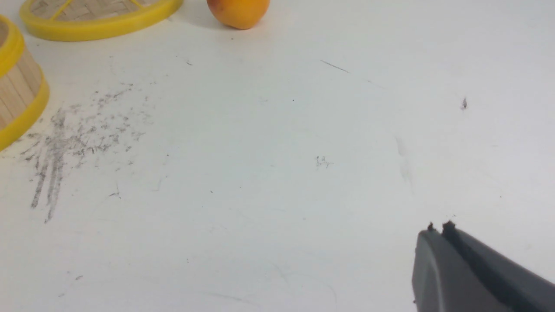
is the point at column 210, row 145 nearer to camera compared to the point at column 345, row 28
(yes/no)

yes

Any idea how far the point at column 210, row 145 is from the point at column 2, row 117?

Around 18.2 cm, point to point.

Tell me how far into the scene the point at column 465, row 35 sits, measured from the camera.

Around 45.0 cm.

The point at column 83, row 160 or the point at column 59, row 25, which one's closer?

Looks like the point at column 83, row 160.

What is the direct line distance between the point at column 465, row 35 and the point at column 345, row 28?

About 13.7 cm apart.

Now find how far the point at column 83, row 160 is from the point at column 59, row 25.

25.3 cm

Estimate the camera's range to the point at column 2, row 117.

Maybe 34.0 cm.

